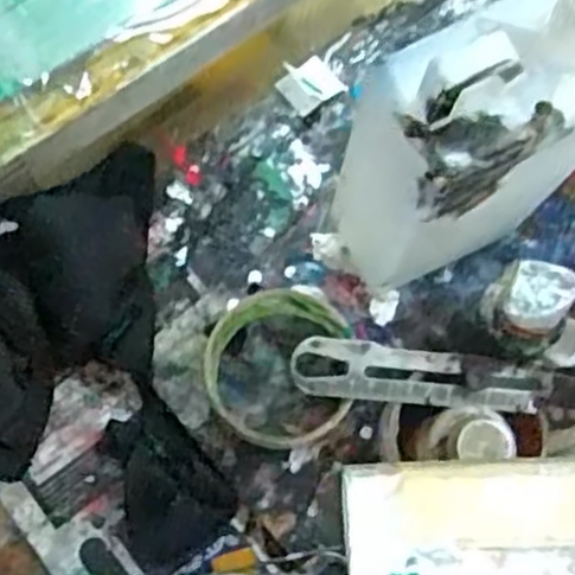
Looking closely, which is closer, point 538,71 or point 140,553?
point 538,71

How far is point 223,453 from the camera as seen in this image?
1.596 feet

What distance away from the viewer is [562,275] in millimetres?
398

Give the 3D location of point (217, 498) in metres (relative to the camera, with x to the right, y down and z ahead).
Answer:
(-0.041, 0.123, 0.487)

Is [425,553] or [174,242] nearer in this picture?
[425,553]

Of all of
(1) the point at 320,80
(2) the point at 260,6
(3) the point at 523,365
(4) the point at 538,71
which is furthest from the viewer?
(1) the point at 320,80

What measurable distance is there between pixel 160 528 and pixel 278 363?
11.8 centimetres

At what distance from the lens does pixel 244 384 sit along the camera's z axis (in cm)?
49.4

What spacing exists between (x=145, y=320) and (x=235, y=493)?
4.50 inches

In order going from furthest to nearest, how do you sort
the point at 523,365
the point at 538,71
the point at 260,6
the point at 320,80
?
the point at 320,80, the point at 260,6, the point at 523,365, the point at 538,71

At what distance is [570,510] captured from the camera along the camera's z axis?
0.325 m

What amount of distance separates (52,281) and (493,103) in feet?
0.964

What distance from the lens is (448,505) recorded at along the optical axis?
1.071 feet

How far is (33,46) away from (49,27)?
0.051 ft

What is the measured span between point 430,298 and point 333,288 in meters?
0.058

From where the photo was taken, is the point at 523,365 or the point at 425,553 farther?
the point at 523,365

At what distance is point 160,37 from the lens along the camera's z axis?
481 mm

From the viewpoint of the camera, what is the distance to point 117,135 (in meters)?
0.510

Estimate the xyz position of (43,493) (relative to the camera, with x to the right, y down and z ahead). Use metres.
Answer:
(-0.145, 0.123, 0.492)

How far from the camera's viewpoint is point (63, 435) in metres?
0.500

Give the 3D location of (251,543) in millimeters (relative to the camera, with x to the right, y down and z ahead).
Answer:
(-21, 149, 486)

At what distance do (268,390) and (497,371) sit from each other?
129 millimetres

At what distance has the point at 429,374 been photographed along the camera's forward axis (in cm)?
45.0
